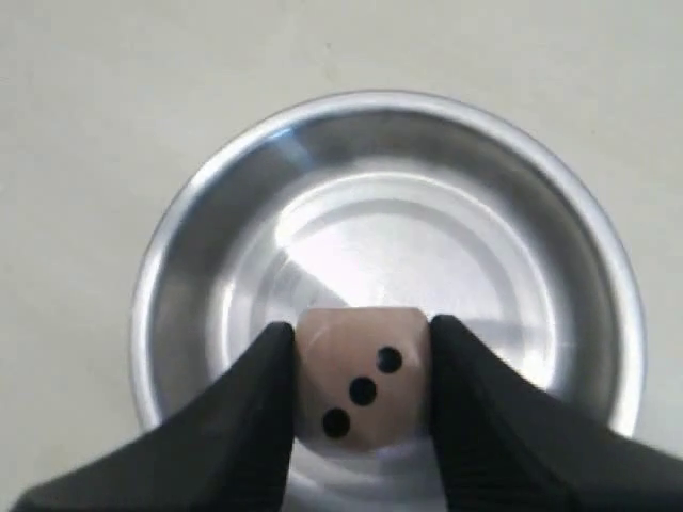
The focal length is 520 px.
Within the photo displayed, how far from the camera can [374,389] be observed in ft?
0.342

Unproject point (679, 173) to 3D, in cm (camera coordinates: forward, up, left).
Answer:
(21.3, 2.5, -13.6)

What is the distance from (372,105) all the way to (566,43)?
0.100 m

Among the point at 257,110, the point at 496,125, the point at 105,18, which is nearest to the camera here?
the point at 496,125

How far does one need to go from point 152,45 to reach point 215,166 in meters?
0.109

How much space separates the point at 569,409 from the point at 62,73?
0.290m

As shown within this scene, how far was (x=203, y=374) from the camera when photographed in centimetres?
22.7

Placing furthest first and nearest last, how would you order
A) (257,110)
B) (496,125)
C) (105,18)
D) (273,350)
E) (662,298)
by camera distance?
(105,18), (257,110), (662,298), (496,125), (273,350)

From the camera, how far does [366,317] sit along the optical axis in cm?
10.7

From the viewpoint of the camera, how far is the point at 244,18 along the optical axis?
26.3cm

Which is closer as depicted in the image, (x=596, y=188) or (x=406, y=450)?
(x=406, y=450)

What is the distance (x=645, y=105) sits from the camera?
22.0cm

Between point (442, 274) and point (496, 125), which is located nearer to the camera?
point (496, 125)

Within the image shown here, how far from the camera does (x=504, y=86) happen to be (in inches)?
9.17

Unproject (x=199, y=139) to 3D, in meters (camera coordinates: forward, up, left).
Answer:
(0.256, 0.046, 0.069)

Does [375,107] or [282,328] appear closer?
[282,328]

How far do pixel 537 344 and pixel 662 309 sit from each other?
4.9cm

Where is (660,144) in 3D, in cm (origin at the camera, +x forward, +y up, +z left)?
(21.7, 3.7, -13.0)

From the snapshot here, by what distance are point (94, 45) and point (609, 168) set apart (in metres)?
0.256

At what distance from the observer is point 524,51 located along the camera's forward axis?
23.4 cm

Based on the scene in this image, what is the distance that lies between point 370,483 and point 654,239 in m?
0.150

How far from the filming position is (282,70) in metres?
0.254

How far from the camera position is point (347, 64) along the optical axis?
0.815 ft
